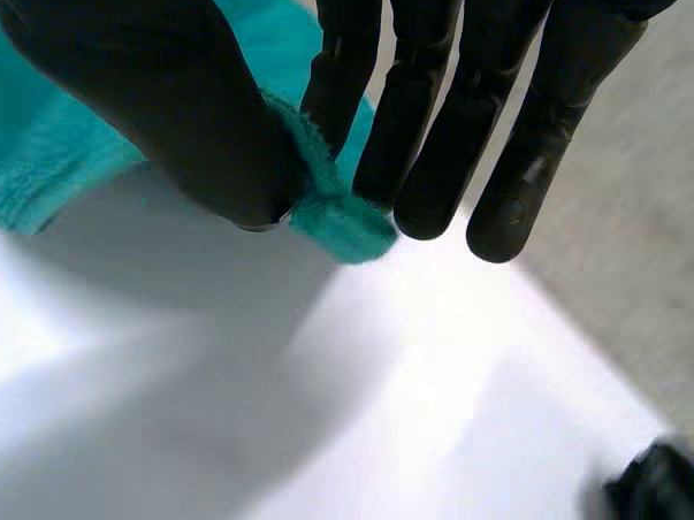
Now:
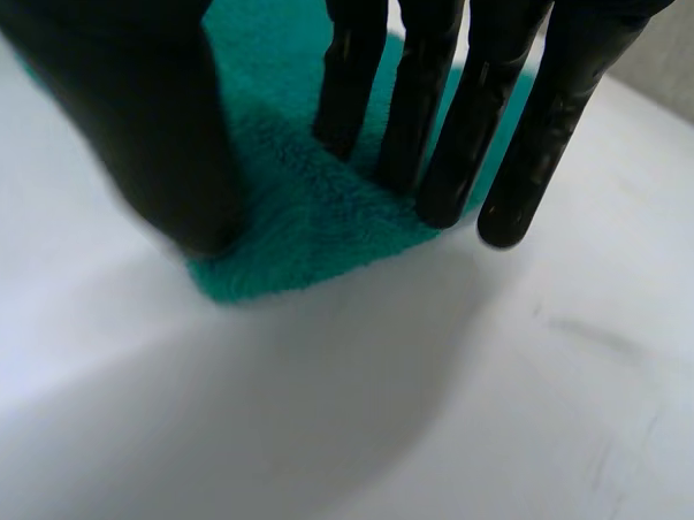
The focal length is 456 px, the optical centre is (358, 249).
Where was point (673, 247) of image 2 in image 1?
[353, 362]
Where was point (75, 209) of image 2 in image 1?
out of view
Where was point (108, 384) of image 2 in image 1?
out of view
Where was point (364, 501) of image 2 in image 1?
out of view
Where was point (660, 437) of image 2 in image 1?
out of view
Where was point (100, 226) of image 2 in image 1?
out of view
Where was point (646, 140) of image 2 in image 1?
[405, 246]
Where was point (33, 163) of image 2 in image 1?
out of view
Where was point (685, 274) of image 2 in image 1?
[346, 390]
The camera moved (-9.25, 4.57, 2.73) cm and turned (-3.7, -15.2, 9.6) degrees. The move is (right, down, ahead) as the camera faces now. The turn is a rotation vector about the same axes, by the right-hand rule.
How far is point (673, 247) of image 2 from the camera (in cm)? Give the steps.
Match in image 1: (353, 362)
Lens distortion: small
With the camera's turn undone = (353, 362) rotated by (3.7, 15.2, -9.6) degrees = (492, 324)
Disparity in x = 492 - 673 = -181 px
Pixels from centre = 492 - 358 = 134 px
Depth = (focal length · move right - pixels from centre · move ahead) / disparity = (456 · (-9.25) - 134 · 2.73) / (-181) = (-4218 - 365.82) / (-181) = -4583.82 / (-181) = 25.3 cm
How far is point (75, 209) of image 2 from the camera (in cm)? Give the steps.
Match in image 1: out of view, so can't triangulate
Estimated depth ≈ 13.0 cm
